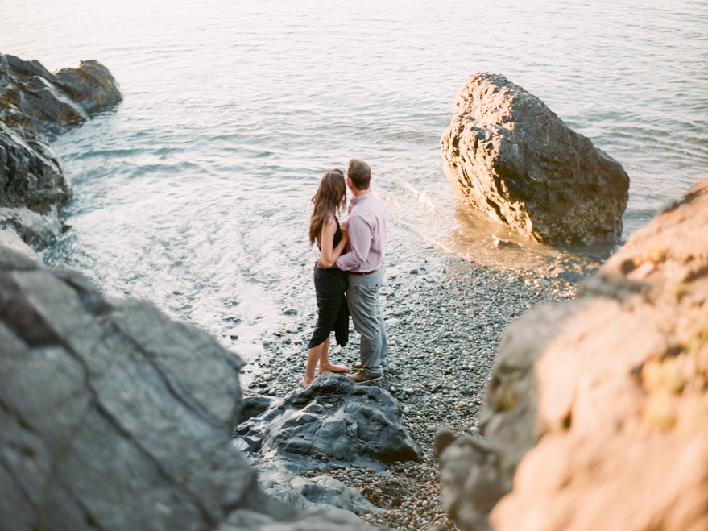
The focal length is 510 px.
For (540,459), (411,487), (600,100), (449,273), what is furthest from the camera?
(600,100)

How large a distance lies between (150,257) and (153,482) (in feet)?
32.6

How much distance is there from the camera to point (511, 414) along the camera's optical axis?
8.89ft

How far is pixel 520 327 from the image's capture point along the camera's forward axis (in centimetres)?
281

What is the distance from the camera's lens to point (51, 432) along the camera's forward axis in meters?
2.03

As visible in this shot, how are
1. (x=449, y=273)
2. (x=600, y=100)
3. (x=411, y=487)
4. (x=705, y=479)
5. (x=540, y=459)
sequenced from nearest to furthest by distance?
(x=705, y=479) < (x=540, y=459) < (x=411, y=487) < (x=449, y=273) < (x=600, y=100)

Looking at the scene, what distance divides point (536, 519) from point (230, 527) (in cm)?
136

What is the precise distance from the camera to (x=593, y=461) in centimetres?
215

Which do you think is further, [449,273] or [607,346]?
[449,273]

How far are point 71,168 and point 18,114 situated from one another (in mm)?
4623

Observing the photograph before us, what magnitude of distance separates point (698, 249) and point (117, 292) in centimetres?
991

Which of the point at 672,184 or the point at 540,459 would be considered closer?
the point at 540,459

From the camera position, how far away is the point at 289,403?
6255 millimetres

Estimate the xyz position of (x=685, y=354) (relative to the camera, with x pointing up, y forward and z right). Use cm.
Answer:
(-39, 221, 145)

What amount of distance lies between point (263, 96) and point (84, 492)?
83.9ft

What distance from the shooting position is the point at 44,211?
42.4 ft

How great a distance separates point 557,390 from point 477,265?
7.93 meters

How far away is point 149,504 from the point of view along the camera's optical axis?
7.05 ft

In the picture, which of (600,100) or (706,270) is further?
(600,100)

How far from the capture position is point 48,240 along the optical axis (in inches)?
483

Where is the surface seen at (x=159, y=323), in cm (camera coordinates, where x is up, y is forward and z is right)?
(-30, 268, -102)

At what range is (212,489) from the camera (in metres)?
2.34

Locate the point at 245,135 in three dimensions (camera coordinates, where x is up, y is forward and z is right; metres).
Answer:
(5.20, 20.45, -4.35)
